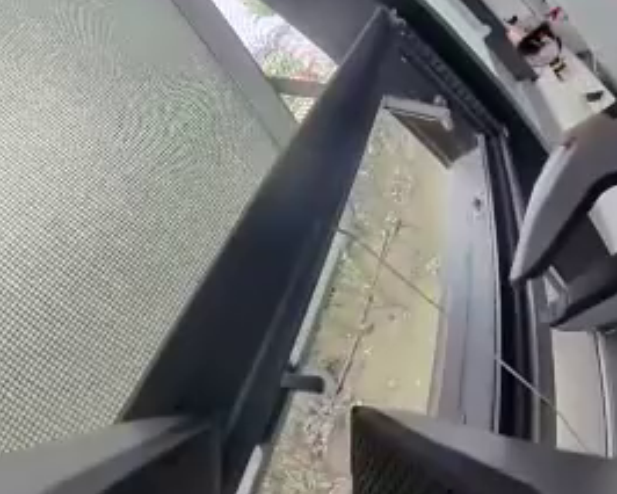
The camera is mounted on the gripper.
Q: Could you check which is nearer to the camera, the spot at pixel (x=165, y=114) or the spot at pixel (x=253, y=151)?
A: spot at pixel (x=165, y=114)
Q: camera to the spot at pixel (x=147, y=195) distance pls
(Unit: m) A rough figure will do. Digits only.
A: 0.39
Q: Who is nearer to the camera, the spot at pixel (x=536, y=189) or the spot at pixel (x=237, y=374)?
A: spot at pixel (x=237, y=374)
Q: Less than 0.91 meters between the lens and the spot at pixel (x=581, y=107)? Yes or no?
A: No
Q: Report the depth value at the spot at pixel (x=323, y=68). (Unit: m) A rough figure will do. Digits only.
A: 0.54
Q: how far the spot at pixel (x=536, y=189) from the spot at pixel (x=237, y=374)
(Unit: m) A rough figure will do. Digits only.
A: 0.18
